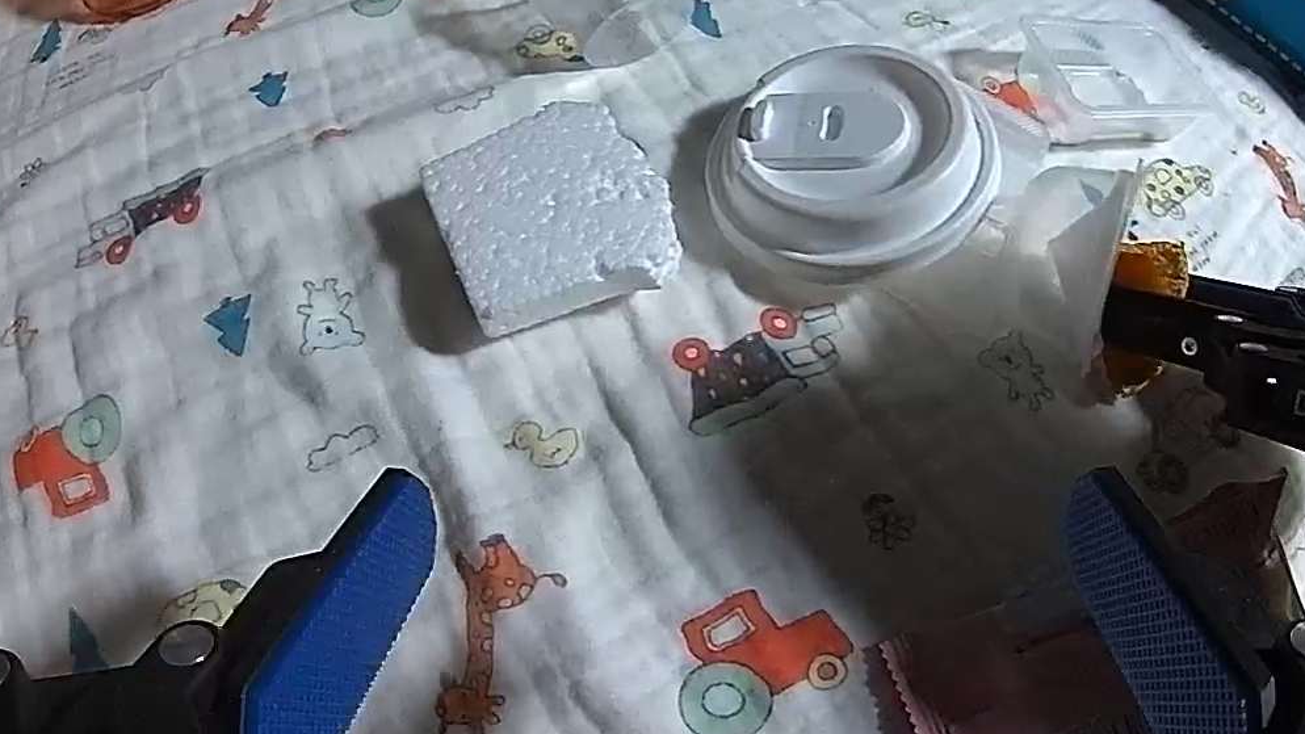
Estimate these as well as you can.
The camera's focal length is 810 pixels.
Suppose the lens faces north horizontally: is the white cup lid seen at (857, 162) more to the west or east of the image centre? east
To guide a person at the camera from the white foam block seen at (550, 215) to the white cup lid seen at (857, 162), do I say go right or left? right
